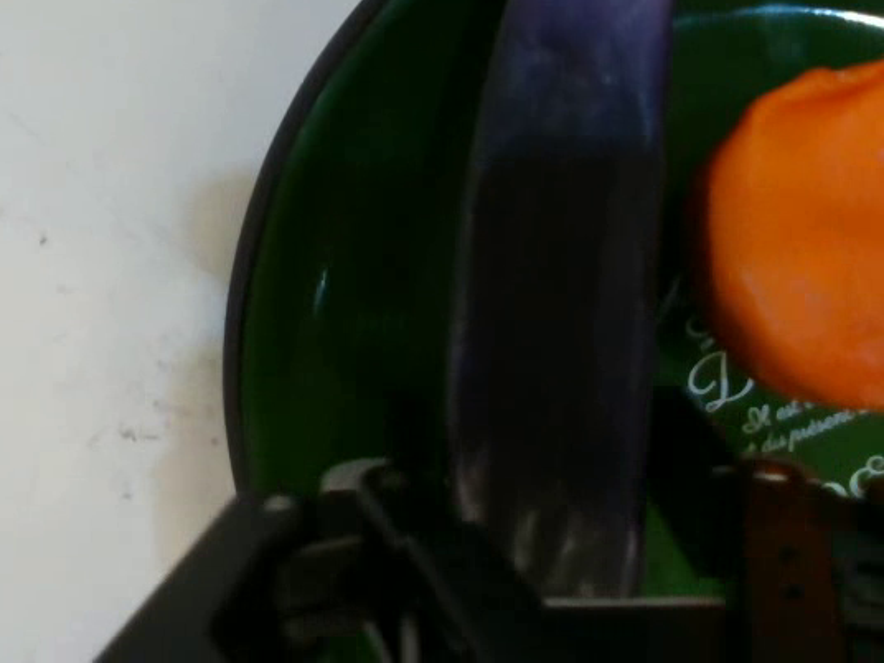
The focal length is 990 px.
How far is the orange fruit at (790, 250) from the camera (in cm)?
17.3
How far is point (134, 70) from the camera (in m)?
0.239
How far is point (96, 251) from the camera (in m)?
0.241
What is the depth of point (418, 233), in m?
0.221
